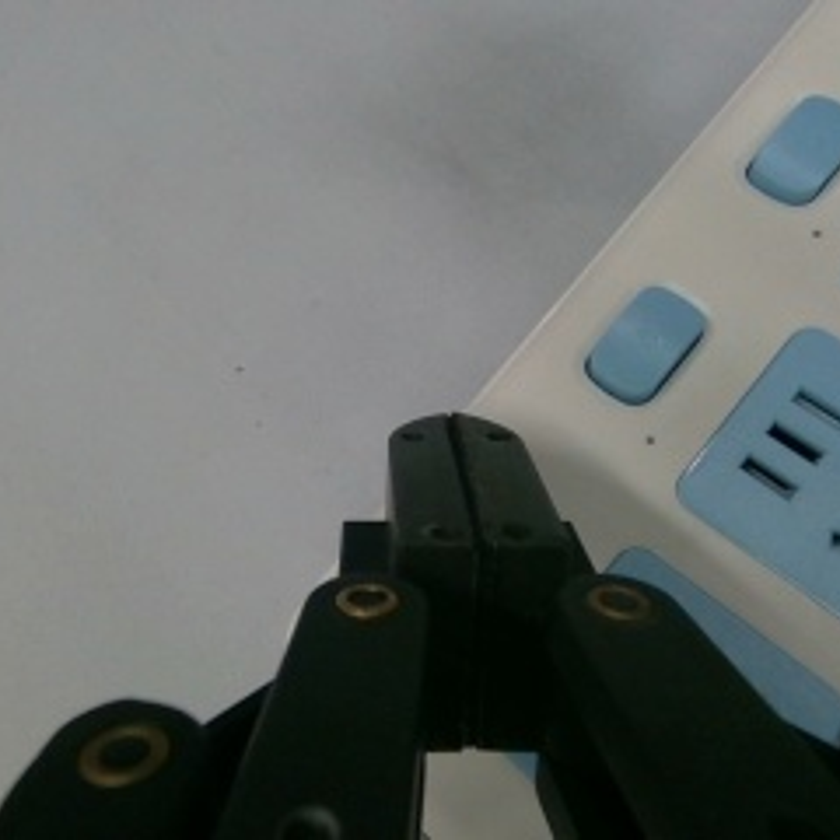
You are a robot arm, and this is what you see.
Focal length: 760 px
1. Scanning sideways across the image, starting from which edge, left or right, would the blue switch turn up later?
left
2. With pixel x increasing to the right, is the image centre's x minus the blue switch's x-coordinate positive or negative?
negative
